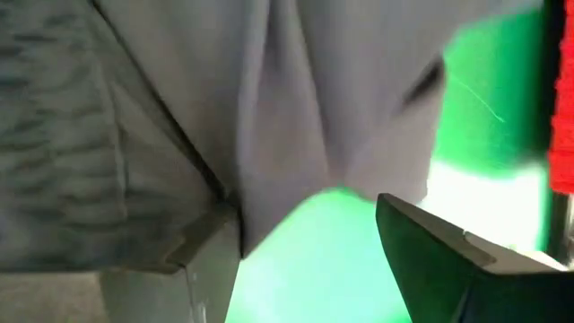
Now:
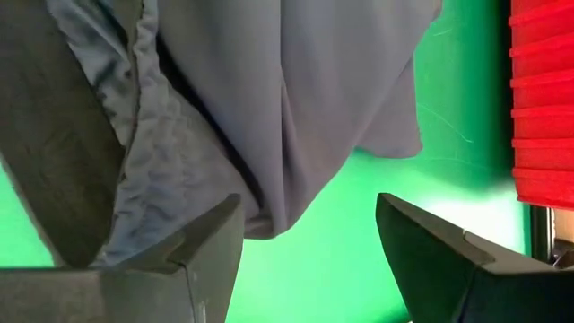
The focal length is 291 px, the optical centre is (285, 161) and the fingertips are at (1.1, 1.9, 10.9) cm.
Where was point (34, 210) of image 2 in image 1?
out of view
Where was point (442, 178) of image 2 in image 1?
[462, 165]
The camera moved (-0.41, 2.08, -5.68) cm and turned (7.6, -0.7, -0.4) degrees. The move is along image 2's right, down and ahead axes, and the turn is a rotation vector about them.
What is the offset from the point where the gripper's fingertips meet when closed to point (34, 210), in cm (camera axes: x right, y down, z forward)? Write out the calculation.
In image 1: out of view, so can't triangulate
Depth by eye ~ 14.0 cm
Right of the camera ~ -12.3 cm
Down from the camera ~ 2.4 cm
From the fingertips = (right, down, depth) - fingertips = (-12.3, 2.4, 14.0) - (1.1, 1.9, 10.9) = (-13.4, 0.5, 3.1) cm
Between the fingers? no
